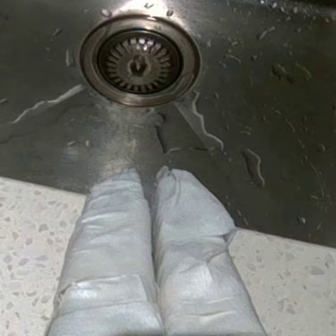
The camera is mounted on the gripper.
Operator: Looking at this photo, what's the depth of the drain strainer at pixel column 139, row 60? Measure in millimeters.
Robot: 625 millimeters
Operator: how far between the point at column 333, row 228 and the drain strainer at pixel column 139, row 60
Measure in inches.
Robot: 10.3 inches
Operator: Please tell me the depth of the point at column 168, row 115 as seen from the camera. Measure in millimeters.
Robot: 593 millimeters
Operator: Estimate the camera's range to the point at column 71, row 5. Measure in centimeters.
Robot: 65.5 centimeters
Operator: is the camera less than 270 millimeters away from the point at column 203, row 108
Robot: no
